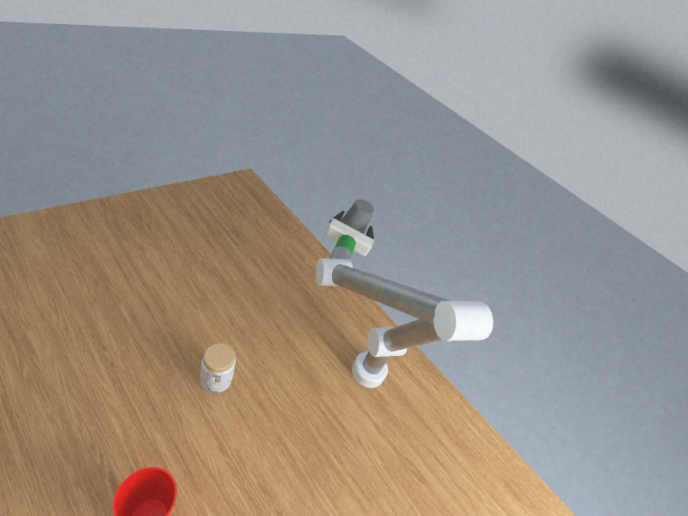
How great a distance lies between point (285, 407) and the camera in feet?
2.842

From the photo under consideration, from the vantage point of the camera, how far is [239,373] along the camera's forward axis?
0.889 meters

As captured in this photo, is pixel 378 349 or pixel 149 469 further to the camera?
pixel 378 349

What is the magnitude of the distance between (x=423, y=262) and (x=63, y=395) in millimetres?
2232

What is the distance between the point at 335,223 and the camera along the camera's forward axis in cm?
101.2

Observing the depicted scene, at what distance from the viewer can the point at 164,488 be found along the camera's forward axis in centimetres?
65.3

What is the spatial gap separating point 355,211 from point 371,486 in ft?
2.063

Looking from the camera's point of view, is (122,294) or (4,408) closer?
(4,408)

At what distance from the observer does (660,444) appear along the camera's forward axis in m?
2.201

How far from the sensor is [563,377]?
92.20 inches

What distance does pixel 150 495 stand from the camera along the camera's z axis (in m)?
0.678

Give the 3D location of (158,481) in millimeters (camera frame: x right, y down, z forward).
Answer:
(-295, 355, 646)

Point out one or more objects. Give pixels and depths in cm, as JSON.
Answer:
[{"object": "jar", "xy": [218, 367], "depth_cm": 78.1}, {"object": "cup", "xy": [359, 215], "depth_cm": 105.8}]

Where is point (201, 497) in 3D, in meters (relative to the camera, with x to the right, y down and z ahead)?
(-0.249, 0.419, 0.711)

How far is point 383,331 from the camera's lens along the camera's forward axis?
86.8 cm

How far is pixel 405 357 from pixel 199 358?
0.501m

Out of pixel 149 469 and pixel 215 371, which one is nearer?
pixel 149 469

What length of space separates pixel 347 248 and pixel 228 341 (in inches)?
13.79
